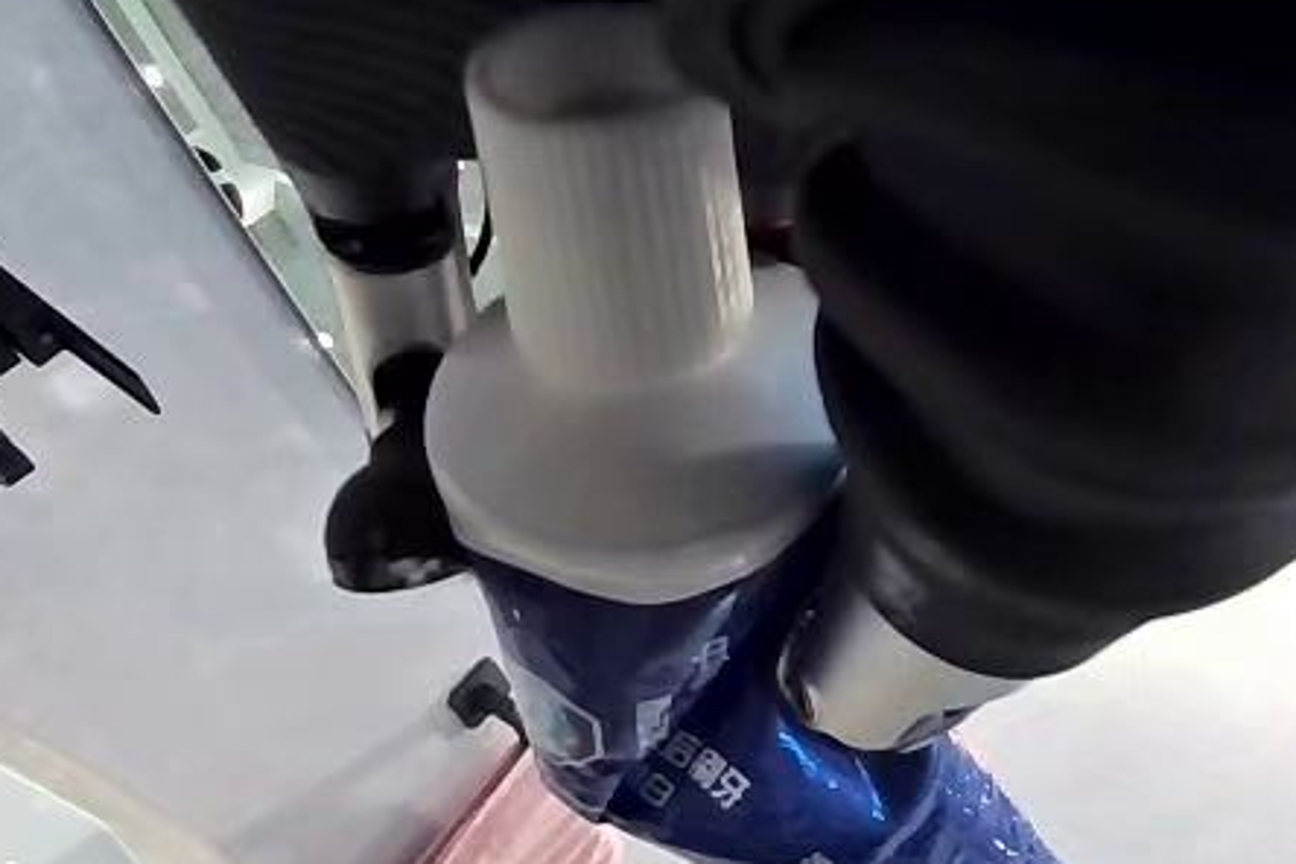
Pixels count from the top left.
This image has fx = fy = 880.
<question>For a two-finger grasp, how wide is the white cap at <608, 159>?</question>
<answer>Around 2.0 centimetres.</answer>
